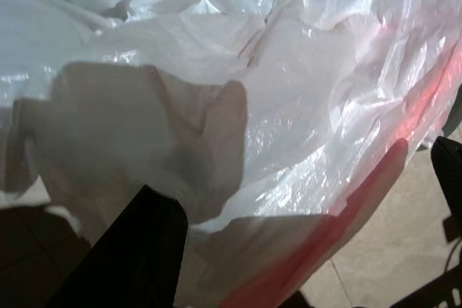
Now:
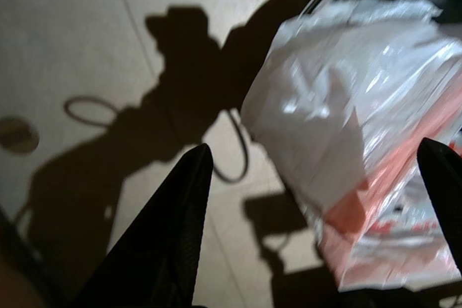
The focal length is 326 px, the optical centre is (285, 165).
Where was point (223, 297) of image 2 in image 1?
out of view
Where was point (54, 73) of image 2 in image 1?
out of view
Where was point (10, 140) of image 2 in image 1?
out of view
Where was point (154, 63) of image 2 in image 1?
out of view
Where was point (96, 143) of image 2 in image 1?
out of view
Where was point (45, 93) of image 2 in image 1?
out of view
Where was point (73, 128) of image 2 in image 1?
out of view
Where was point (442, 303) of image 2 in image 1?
out of view
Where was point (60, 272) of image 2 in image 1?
out of view
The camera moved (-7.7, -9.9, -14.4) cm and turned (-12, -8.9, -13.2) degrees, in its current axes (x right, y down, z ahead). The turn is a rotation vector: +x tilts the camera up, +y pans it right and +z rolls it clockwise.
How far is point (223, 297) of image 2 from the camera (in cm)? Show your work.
Match in image 1: out of view, so can't triangulate
Depth by eye: about 63.6 cm
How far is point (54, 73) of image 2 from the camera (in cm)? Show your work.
Match in image 1: out of view, so can't triangulate
Depth by eye: about 45.9 cm
